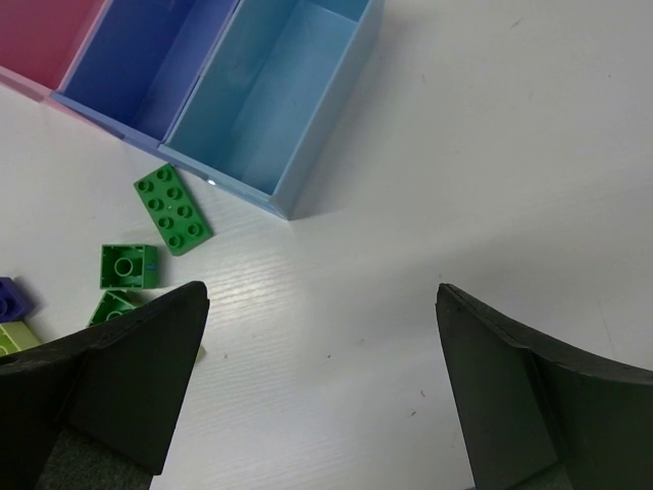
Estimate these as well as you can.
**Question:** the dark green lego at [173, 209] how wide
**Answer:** 3.1 cm.

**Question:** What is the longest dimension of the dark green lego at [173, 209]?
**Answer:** 6.4 cm.

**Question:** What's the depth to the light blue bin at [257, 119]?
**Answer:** 30.6 cm.

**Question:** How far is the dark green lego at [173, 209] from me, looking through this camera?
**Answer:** 29.6 cm.

